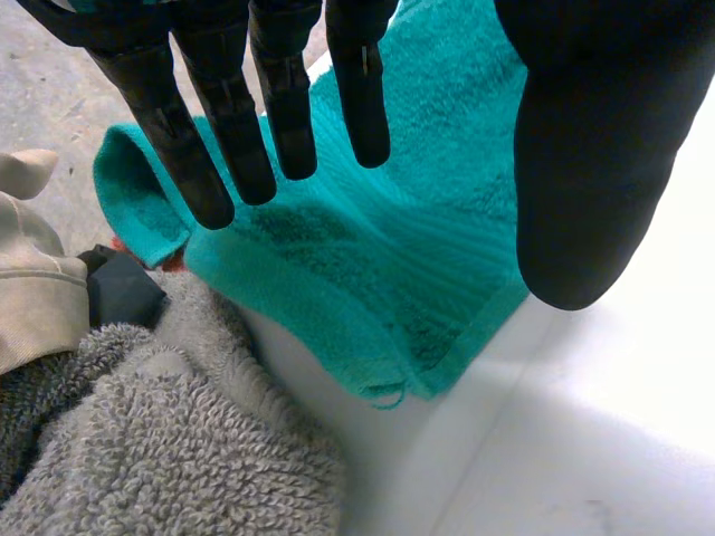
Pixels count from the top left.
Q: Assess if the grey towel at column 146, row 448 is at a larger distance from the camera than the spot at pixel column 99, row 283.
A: No
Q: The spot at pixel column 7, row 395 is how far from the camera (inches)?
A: Estimated at 5 inches.
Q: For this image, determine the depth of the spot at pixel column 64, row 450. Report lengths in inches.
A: 4 inches or so.
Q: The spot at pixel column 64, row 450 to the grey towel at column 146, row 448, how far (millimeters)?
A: Best guess: 30 millimeters.
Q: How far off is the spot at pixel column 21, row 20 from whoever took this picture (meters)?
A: Somewhere near 0.46 meters.
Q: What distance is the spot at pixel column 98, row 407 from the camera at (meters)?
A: 0.10 meters.
